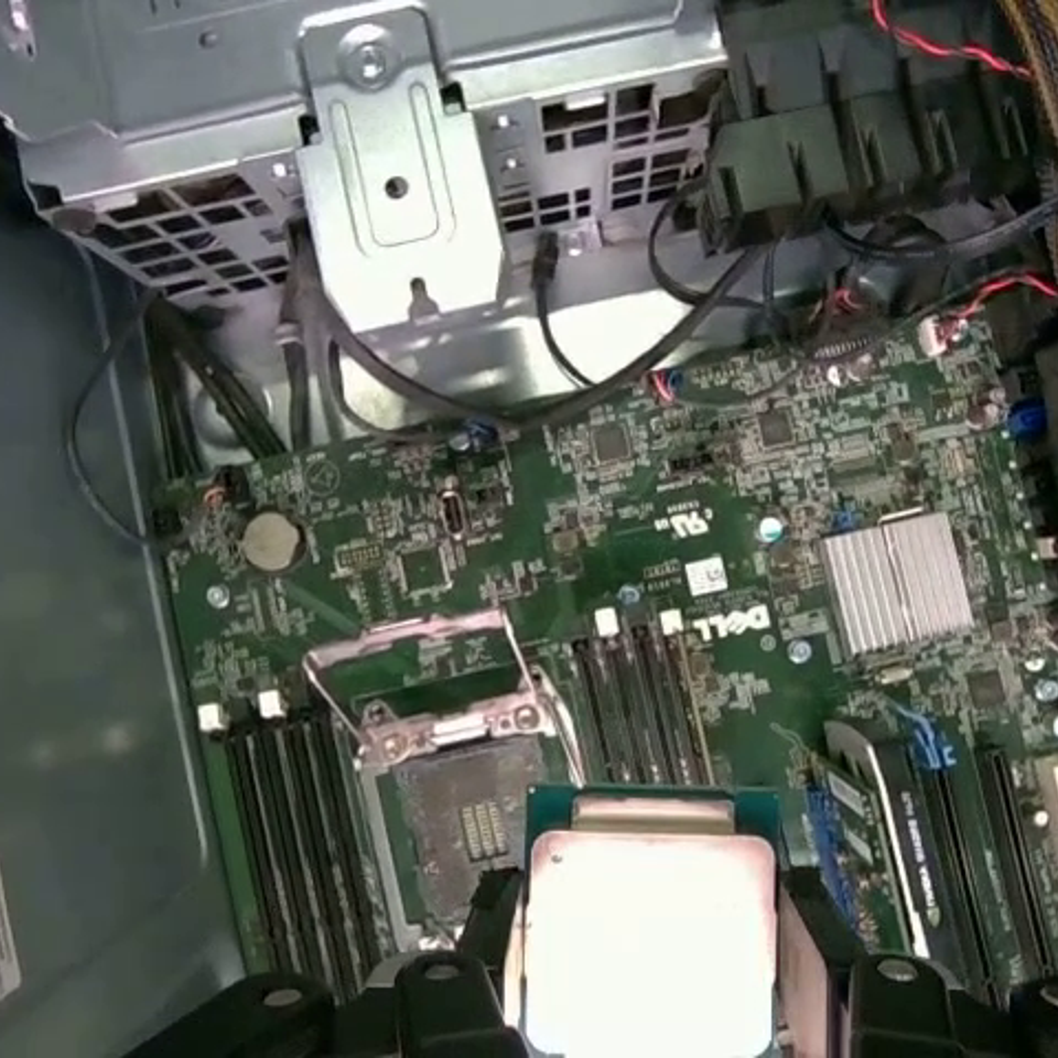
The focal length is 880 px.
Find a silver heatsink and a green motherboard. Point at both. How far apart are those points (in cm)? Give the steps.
Silver heatsink: pixel (895, 571), depth ≈ 30.1 cm
Green motherboard: pixel (671, 545), depth ≈ 30.8 cm
Difference in the image plane ≈ 7.8 cm
Depth difference = 30.8 - 30.1 = 0.7 cm
Straight-line distance = √(difference in the image plane² + depth difference²) = √(7.8² + 0.7²) = 7.8 cm
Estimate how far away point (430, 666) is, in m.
0.306
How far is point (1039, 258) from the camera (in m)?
0.278
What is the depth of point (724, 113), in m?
0.242
